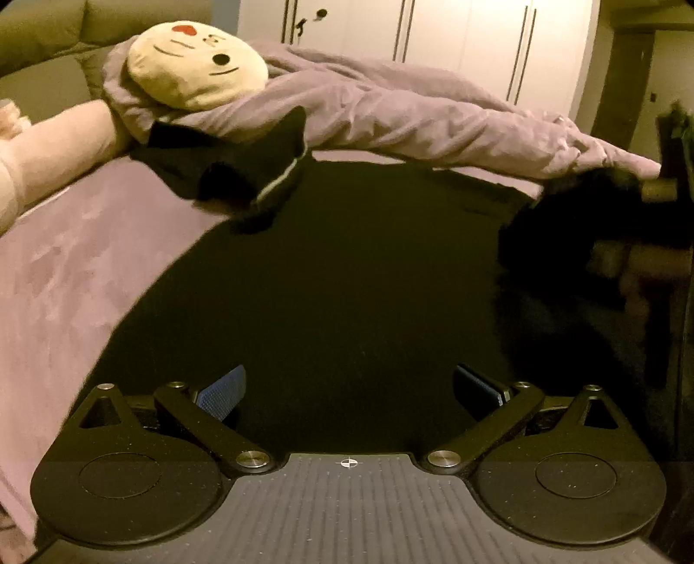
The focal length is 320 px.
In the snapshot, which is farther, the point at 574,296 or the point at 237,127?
the point at 237,127

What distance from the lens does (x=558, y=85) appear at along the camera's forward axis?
1.535 m

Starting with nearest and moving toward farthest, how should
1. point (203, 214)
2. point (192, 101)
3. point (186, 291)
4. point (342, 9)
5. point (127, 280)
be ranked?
point (186, 291) → point (127, 280) → point (203, 214) → point (192, 101) → point (342, 9)

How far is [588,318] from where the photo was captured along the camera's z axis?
0.817 feet

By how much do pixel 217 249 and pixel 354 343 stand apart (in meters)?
0.137

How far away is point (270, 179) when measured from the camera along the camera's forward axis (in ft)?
1.087

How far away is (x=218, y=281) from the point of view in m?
0.227

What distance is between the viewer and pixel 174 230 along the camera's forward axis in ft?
1.018

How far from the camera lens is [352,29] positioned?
166.8 cm

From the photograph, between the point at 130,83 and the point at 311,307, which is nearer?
the point at 311,307

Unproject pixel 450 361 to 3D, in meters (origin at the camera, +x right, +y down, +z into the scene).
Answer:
(0.067, 0.050, 0.202)

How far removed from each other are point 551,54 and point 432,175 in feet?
6.736

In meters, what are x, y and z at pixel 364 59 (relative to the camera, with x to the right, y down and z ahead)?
(0.050, -0.682, 0.809)

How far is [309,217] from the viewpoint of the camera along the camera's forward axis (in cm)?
33.7

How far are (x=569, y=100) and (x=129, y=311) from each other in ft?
8.284

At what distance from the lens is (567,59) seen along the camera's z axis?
1391 mm

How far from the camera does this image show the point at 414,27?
158.3cm

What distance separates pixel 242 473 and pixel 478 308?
0.753ft

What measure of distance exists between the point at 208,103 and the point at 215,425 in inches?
23.73

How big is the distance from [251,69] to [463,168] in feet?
1.588

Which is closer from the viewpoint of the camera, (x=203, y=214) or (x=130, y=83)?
(x=203, y=214)

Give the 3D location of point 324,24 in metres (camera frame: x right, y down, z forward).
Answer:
(-0.160, -1.767, 1.670)

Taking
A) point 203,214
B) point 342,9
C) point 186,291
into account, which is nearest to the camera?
point 186,291
